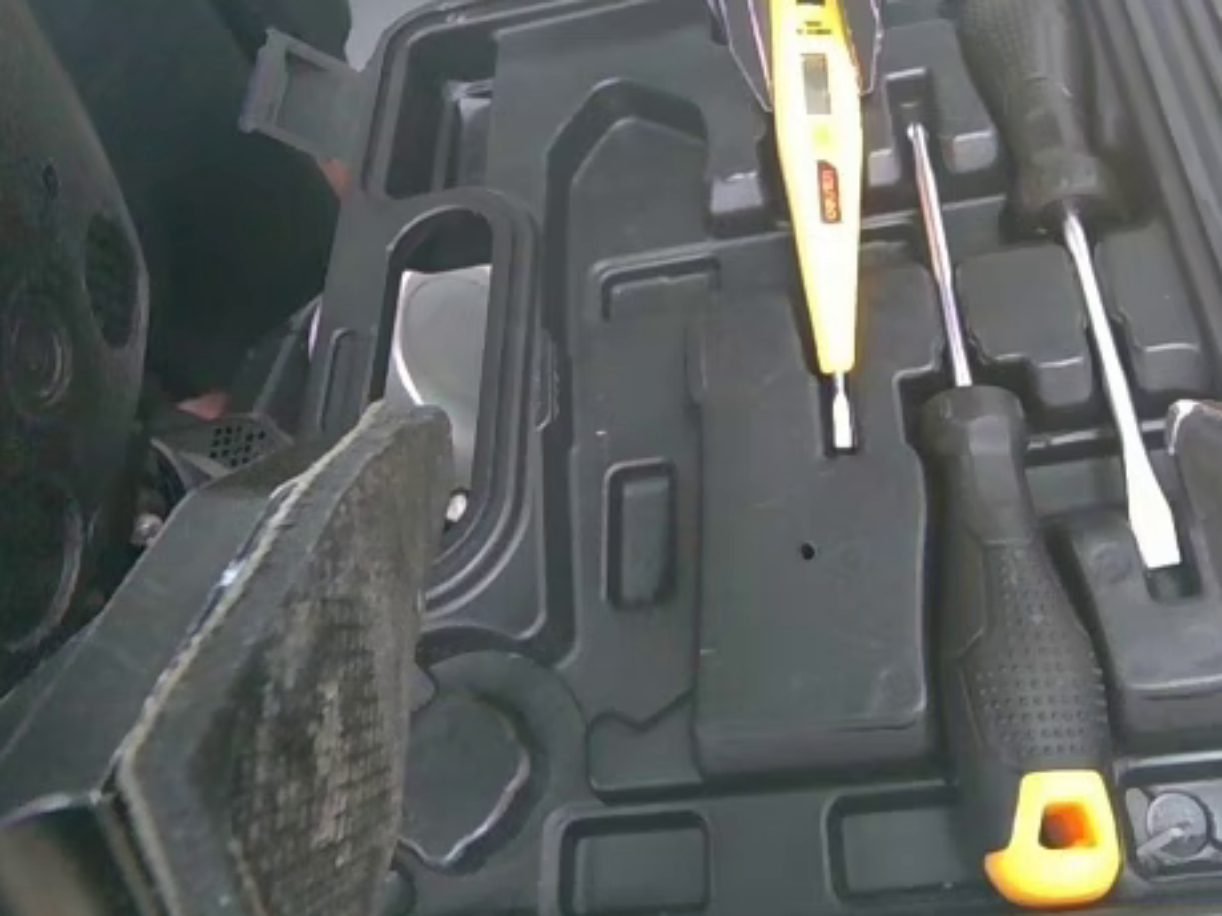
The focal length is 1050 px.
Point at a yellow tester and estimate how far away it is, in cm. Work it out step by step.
Location: (815, 89)
Endpoints: (786, 190), (861, 186)
Size in the image = √((861 - 786)² + (190 - 186)²) = 75 px
True size ≈ 1.6 cm
Distance = focal length × true size / size in the image = 1050 × 1.6 / 75 = 22.4 cm
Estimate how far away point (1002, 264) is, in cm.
20.4
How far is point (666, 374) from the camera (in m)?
0.217
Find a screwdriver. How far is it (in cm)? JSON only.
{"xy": [1018, 27], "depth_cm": 22.7}
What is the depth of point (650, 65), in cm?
25.4
